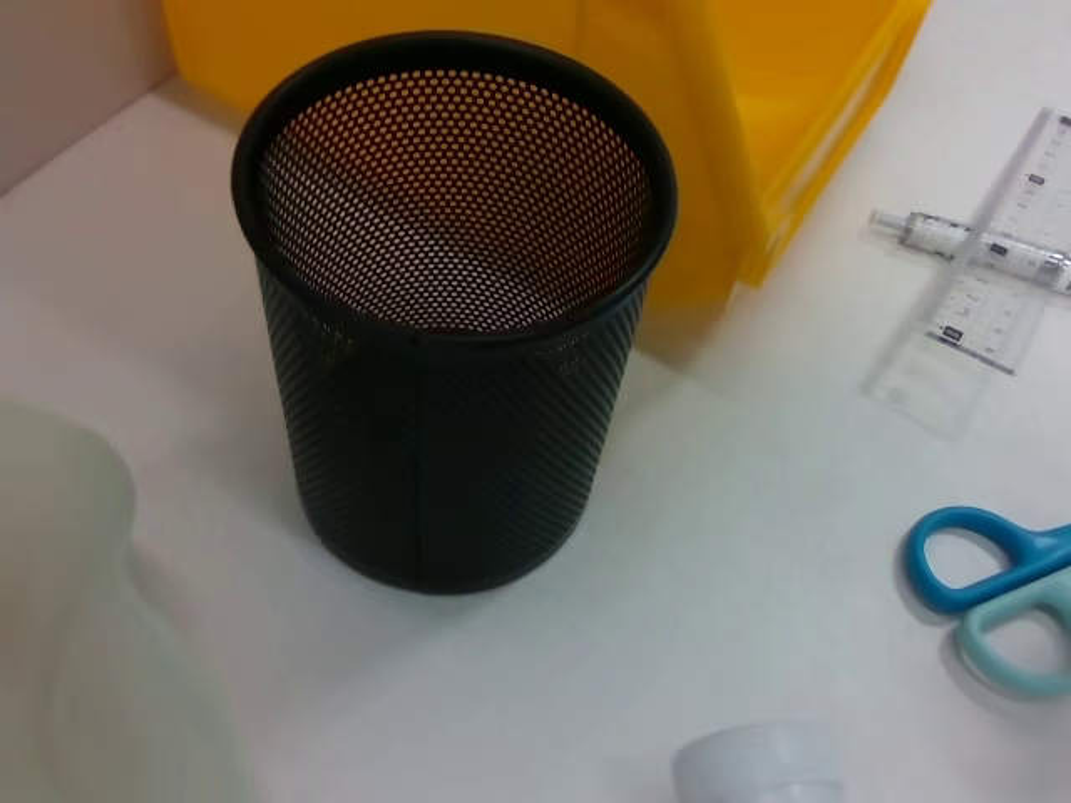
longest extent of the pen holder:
128mm
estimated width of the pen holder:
80mm
